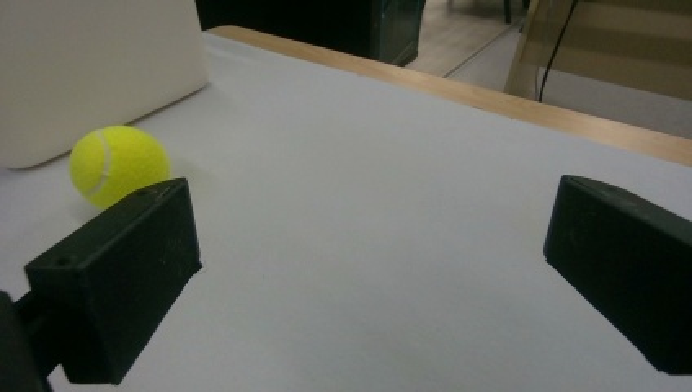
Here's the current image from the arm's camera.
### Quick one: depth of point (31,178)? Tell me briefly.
The depth of point (31,178) is 0.319 m.

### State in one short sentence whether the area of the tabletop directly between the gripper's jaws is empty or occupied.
The tabletop between the jaws is empty.

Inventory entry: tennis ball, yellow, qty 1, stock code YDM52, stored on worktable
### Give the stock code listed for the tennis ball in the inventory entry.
Stock code YDM52

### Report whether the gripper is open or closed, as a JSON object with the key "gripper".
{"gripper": "open"}

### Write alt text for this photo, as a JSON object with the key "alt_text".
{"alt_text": "A yellow tennis ball beside a white object on a white-topped table, seen between the black jaws of a gripper."}

